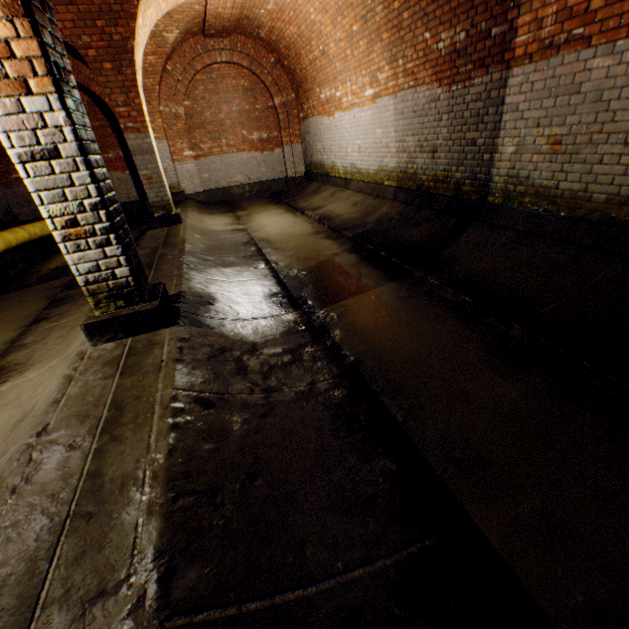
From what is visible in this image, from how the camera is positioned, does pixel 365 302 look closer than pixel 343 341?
No

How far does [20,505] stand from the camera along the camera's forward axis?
152cm

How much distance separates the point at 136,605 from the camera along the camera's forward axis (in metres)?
1.13

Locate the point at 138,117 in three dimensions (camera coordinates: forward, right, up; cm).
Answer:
(613, -340, 379)

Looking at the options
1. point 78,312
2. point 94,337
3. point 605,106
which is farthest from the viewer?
point 78,312

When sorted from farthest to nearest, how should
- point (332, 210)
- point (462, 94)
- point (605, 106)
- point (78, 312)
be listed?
point (332, 210) > point (462, 94) > point (78, 312) > point (605, 106)

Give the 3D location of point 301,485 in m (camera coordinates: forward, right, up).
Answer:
(1.75, -0.07, -0.94)

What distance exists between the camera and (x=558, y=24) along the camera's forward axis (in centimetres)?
322

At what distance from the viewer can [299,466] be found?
186cm

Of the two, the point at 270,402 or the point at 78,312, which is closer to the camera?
the point at 270,402

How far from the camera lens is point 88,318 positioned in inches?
107

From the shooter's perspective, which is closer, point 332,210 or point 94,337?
point 94,337

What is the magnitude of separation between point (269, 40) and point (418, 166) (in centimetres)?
706

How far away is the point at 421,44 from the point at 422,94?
0.67 meters

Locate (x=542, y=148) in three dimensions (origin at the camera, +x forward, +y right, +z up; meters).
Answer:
(3.72, 2.67, 1.94)

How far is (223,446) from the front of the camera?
6.14ft

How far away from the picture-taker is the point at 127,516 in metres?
1.41

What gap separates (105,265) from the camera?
103 inches

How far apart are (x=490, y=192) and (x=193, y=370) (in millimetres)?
4599

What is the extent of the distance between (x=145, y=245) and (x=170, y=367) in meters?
4.22

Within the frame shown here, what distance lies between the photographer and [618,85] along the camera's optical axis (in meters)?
2.93

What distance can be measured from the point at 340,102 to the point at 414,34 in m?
3.31

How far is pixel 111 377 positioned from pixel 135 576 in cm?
150
